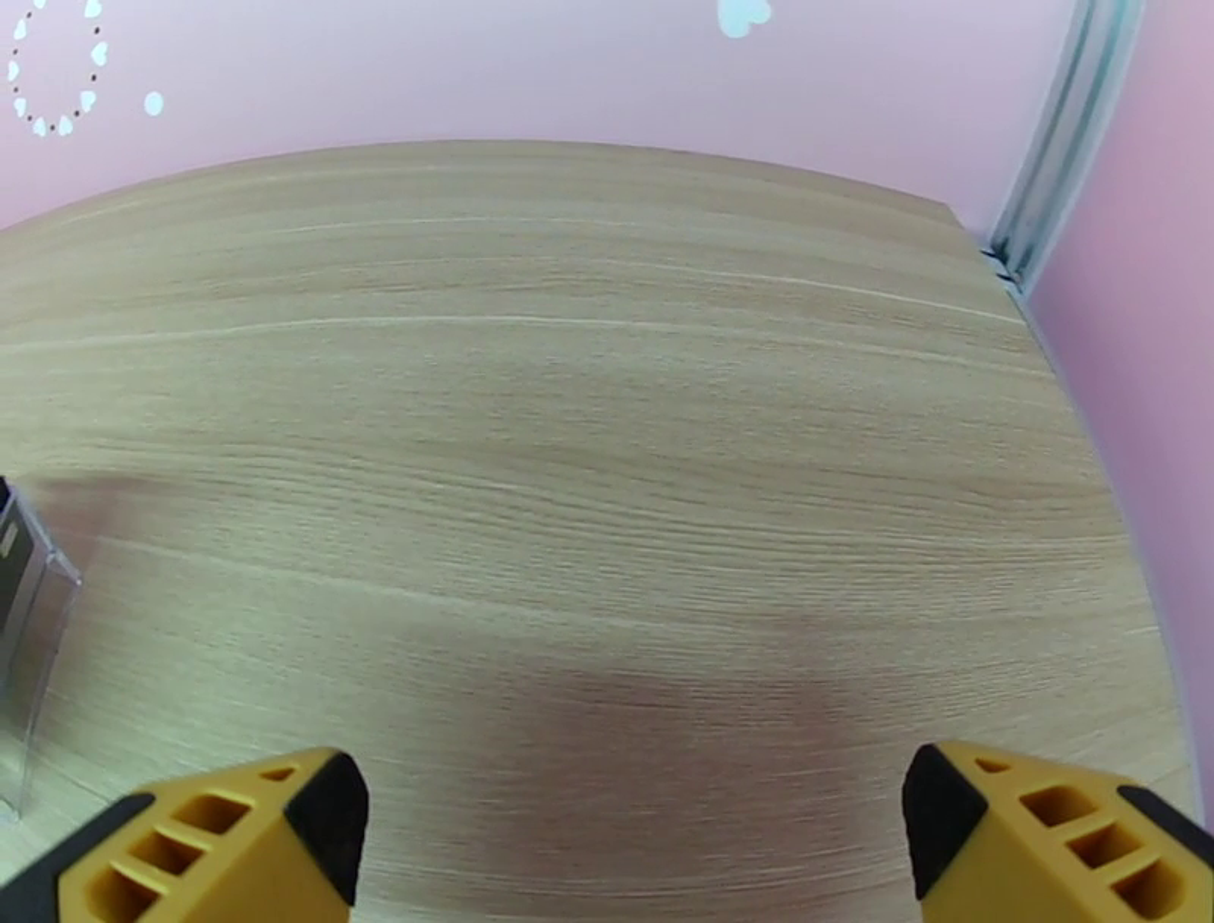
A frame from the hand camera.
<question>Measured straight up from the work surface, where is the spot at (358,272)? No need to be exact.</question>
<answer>0 cm</answer>
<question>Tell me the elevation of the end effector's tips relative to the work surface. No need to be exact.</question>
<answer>7 cm</answer>
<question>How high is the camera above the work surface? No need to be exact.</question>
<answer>17 cm</answer>
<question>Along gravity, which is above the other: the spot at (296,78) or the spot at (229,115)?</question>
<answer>the spot at (296,78)</answer>
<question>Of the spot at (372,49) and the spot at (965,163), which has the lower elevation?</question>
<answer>the spot at (965,163)</answer>
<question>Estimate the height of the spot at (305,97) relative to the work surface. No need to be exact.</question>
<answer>4 cm</answer>
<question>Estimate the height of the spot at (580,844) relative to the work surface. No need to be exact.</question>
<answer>0 cm</answer>
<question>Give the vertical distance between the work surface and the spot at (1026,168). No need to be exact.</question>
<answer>5 cm</answer>
